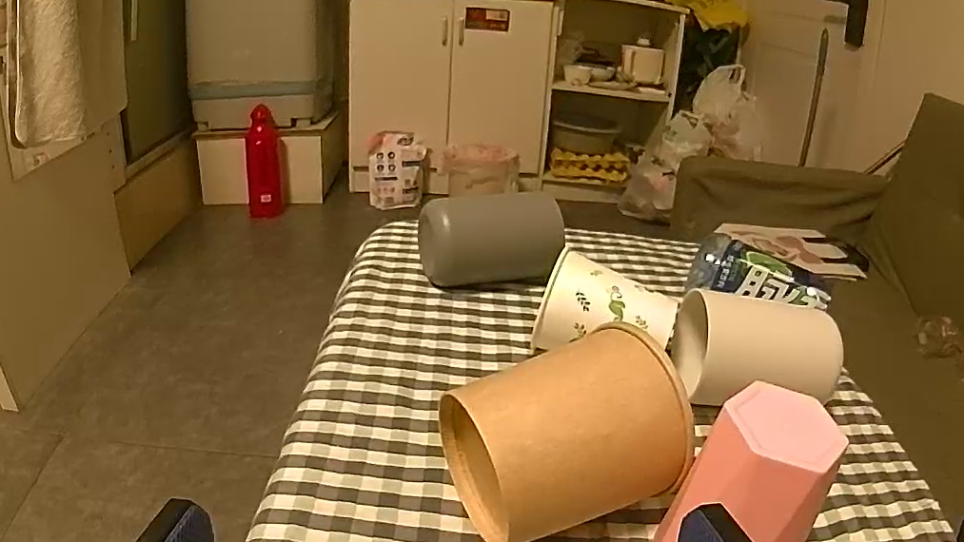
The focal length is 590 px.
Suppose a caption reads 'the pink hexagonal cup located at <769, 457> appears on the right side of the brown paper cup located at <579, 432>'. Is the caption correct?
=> yes
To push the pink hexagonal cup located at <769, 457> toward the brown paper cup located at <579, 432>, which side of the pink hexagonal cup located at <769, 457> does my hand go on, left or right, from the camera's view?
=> right
